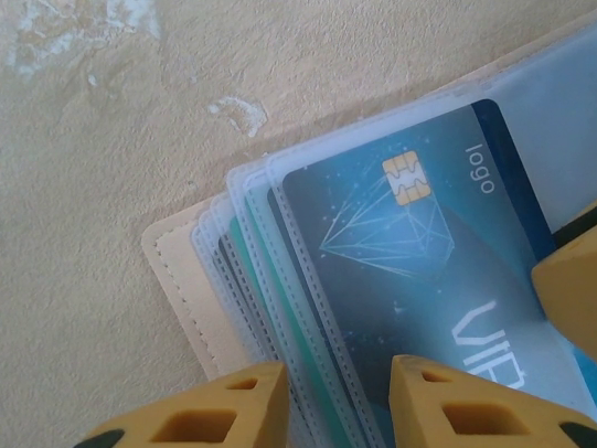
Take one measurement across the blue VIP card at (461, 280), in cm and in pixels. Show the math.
Real span ≈ 5.0 cm
Opposite edges: (330, 317), (539, 259)
Apparent span = sqrt((539 - 330)^2 + (317 - 259)^2) = 217 px
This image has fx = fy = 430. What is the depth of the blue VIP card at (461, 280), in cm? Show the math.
Distance from the camera = focal length * real span / apparent span = 430 * 5.0 / 217 = 9.9 cm
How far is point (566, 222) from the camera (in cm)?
10.9
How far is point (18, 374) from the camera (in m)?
0.105
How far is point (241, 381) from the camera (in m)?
0.081
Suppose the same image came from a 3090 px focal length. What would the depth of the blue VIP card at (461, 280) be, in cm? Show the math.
Distance from the camera = focal length * real span / apparent span = 3090 * 5.0 / 217 = 71.2 cm
